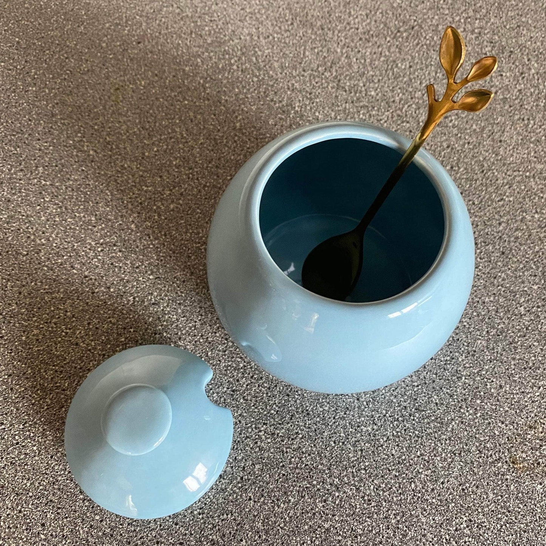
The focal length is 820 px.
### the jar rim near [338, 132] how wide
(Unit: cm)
That'd be about 8.0cm.

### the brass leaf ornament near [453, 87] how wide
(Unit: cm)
That'd be about 2.3cm.

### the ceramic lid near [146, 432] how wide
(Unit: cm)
That'd be about 7.1cm.

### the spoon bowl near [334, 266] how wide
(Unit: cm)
That'd be about 2.4cm.

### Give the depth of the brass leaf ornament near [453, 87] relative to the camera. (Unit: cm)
29.1cm or so.

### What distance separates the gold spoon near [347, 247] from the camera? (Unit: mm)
Roughly 354mm.

